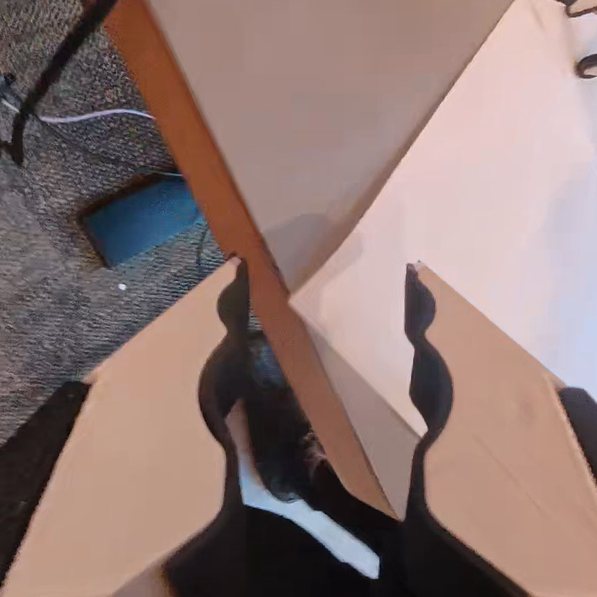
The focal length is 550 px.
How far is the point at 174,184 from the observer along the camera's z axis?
0.831m

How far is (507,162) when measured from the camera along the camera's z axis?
22.3 cm

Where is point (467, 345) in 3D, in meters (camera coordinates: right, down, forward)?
(0.032, 0.009, 0.102)

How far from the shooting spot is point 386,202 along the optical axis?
0.621 ft

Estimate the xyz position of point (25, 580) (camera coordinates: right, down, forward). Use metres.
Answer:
(-0.031, 0.033, 0.065)

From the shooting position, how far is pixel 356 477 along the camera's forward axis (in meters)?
0.204

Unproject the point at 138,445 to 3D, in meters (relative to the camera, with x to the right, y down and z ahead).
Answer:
(-0.023, 0.022, 0.083)

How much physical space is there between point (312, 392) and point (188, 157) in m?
0.087

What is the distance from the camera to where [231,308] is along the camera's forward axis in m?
0.118

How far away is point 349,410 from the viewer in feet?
0.609

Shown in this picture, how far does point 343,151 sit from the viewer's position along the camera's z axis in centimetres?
17.9

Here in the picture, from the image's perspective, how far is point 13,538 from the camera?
70 mm

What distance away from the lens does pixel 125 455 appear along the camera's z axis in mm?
81
